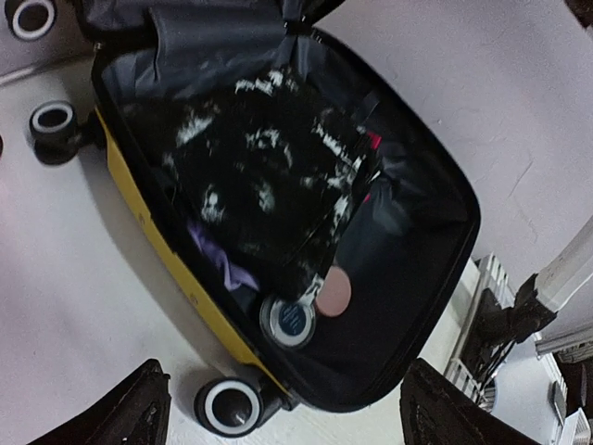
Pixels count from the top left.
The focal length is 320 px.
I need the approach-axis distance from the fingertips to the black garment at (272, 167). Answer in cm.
25.5 cm
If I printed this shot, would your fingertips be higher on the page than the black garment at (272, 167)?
no
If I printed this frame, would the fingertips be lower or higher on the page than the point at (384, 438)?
higher
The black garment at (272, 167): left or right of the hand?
left
